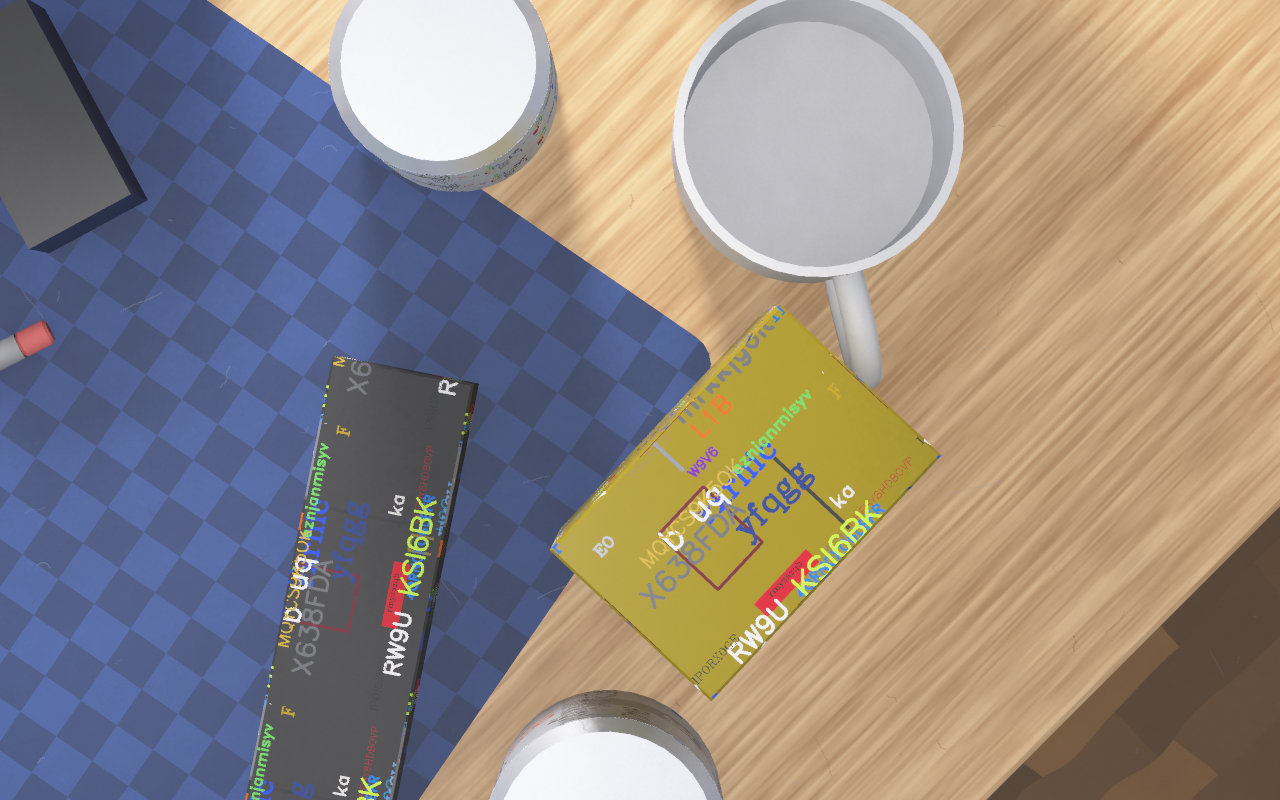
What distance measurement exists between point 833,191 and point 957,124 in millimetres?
96

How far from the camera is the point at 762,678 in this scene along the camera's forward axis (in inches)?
51.57

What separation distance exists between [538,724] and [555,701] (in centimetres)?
5.4

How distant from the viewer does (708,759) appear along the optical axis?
1.26 metres

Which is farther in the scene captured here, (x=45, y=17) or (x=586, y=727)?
(x=45, y=17)

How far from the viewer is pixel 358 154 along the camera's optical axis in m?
1.31

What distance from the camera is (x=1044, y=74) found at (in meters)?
1.31

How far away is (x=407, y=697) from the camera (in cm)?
126.8

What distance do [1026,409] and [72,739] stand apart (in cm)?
33.0

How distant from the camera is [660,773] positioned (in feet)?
3.94

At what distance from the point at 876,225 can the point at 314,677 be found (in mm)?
234

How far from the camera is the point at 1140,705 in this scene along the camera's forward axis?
6.792 ft

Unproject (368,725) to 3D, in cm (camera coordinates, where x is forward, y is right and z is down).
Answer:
(126.9, -8.6, 10.3)

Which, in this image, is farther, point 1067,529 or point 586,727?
point 1067,529

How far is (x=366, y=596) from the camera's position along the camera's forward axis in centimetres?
126.8

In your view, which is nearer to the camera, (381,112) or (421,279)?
(381,112)

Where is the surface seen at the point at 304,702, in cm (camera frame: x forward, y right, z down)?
(126.9, -10.6, 9.6)
